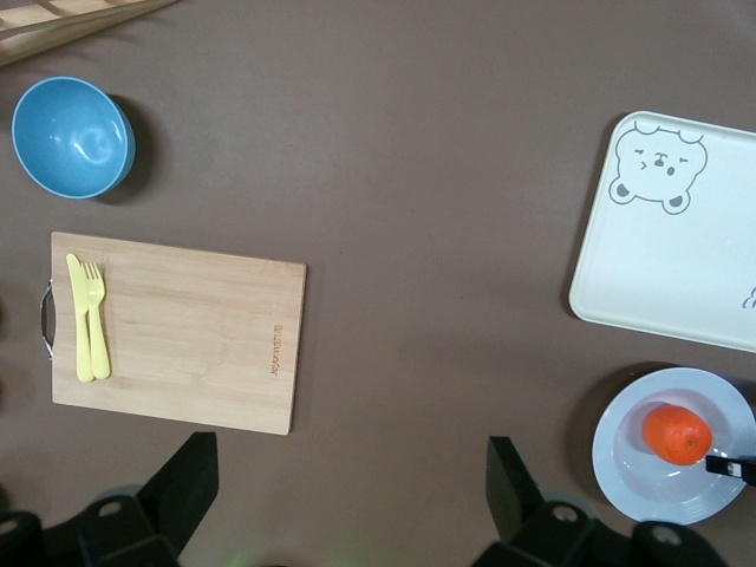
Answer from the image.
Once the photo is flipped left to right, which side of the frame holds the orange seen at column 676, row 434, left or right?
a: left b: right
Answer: a
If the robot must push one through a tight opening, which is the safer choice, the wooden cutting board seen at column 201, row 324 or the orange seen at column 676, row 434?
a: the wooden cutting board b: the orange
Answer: b
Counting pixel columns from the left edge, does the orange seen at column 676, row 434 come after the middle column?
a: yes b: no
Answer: a
